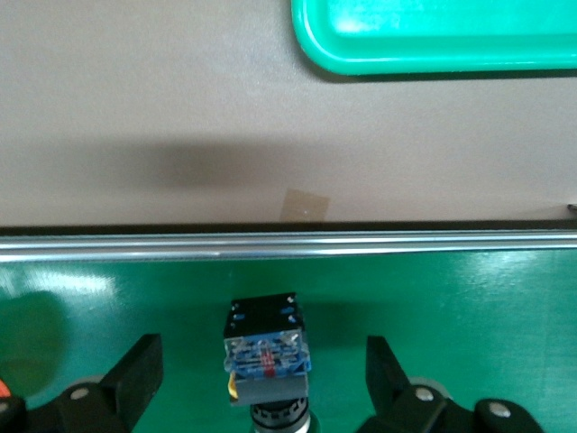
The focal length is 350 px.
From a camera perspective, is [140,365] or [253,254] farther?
[253,254]

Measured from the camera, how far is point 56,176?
0.700ft

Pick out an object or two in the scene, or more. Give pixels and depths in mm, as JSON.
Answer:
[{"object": "button", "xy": [267, 347], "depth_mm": 181}]

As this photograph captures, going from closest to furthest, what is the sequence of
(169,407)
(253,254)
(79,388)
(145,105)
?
(79,388) < (253,254) < (145,105) < (169,407)

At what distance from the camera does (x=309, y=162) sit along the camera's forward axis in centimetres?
22.2

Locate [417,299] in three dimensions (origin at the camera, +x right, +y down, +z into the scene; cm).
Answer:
(7.8, 5.0, 21.3)

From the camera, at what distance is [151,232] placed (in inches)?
9.00

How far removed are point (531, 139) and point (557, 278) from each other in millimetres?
91

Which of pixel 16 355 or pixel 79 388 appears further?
pixel 16 355

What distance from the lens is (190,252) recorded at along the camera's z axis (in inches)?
6.50

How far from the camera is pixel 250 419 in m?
0.241

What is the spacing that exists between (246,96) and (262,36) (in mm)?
34

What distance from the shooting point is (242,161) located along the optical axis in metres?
0.219

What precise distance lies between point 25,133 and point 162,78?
89mm

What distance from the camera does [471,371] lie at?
9.25 inches

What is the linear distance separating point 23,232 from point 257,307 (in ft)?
0.526

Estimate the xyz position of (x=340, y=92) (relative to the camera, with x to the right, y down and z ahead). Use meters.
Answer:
(0.030, -0.076, 0.210)

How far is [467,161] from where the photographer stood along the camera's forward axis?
0.749ft
